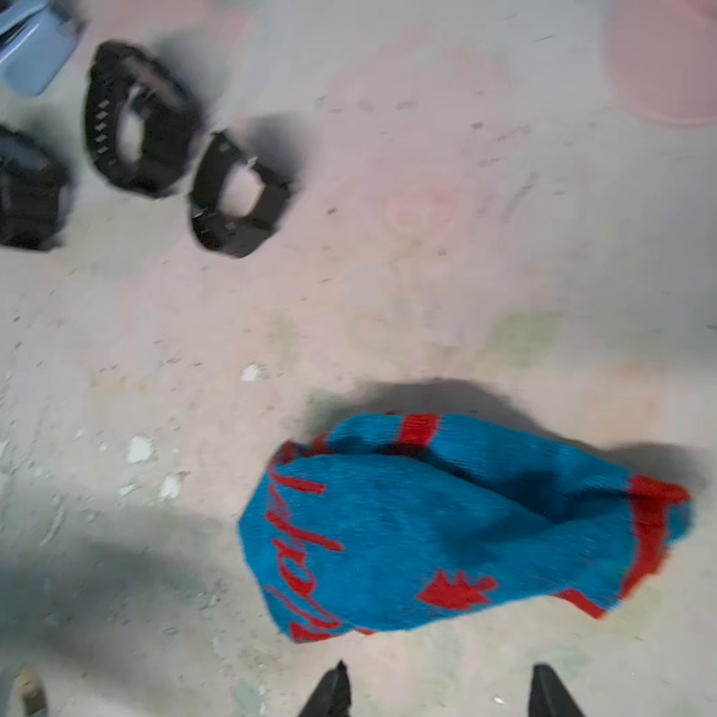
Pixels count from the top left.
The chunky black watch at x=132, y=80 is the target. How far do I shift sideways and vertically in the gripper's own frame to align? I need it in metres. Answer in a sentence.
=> The sideways and vertical offset from the gripper's axis to the chunky black watch at x=132, y=80 is 0.177 metres left and 0.136 metres up.
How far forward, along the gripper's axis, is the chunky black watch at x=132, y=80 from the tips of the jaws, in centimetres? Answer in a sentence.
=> The approach-axis offset between the TCP and the chunky black watch at x=132, y=80 is 26.1 centimetres.
